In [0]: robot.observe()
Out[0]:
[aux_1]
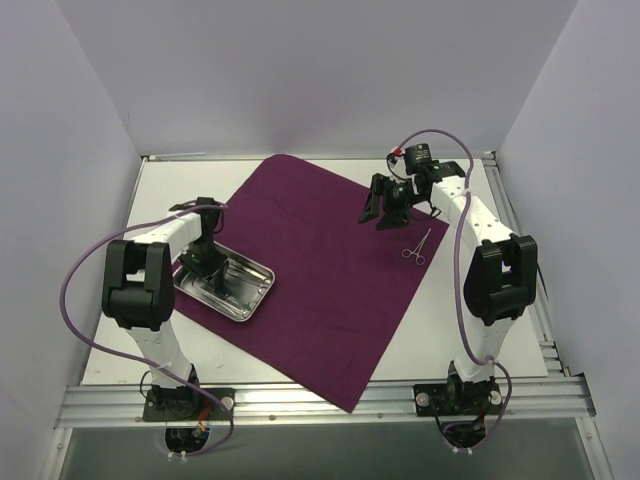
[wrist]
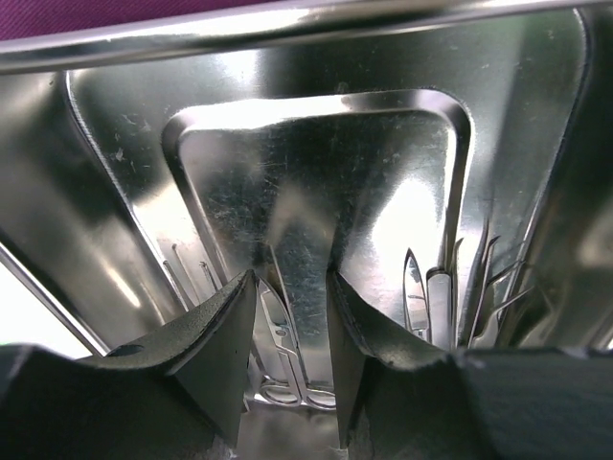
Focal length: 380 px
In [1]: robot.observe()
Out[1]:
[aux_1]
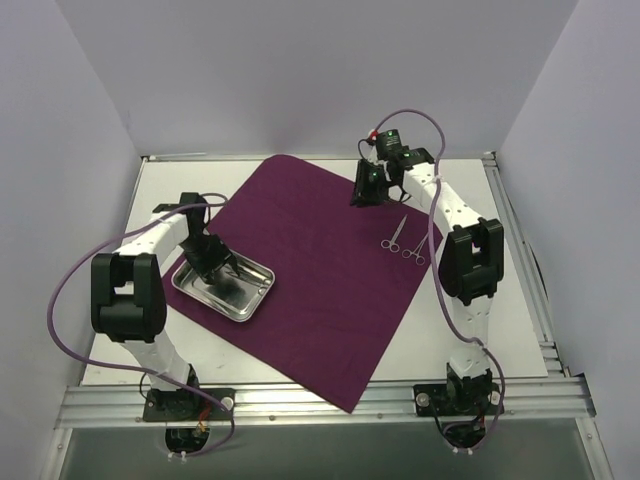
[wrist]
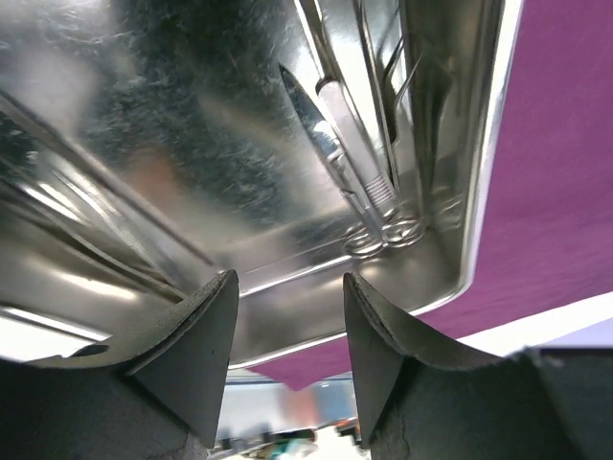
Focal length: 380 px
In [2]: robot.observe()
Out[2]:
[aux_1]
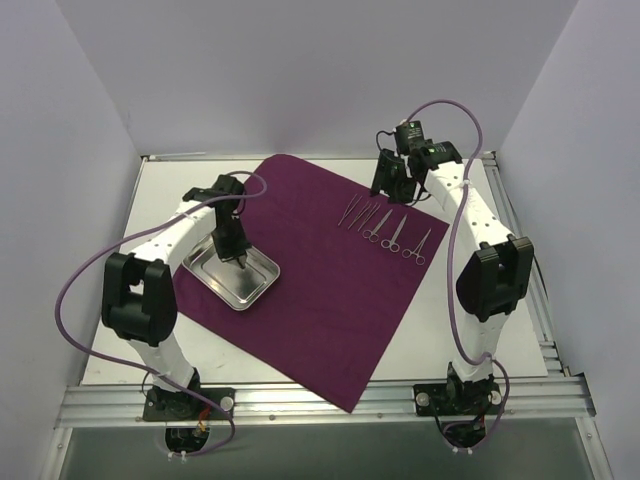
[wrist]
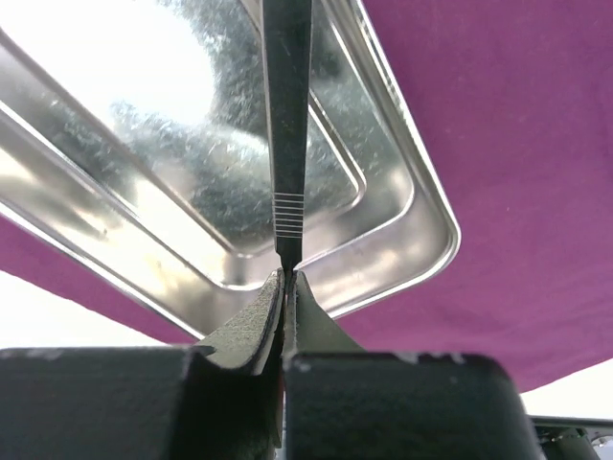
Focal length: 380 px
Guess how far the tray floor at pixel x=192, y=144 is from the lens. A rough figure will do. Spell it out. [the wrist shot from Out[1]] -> one hundred thirty-two millimetres
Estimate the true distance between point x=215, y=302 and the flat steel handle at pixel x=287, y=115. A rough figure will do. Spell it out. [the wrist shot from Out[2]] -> one hundred eighty-five millimetres
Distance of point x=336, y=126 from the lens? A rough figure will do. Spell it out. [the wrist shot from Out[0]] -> one hundred eight millimetres
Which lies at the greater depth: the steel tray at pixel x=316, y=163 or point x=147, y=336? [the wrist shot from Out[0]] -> the steel tray at pixel x=316, y=163
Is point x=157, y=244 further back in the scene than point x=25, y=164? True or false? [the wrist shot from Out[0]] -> true
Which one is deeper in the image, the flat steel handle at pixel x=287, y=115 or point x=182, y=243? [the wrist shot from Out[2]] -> point x=182, y=243
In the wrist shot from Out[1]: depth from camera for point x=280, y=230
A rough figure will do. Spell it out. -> one hundred eighty-nine millimetres
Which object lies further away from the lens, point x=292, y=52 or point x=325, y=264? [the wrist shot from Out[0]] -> point x=325, y=264
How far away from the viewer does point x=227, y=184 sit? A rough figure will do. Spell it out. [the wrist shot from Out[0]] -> one hundred twenty-eight millimetres
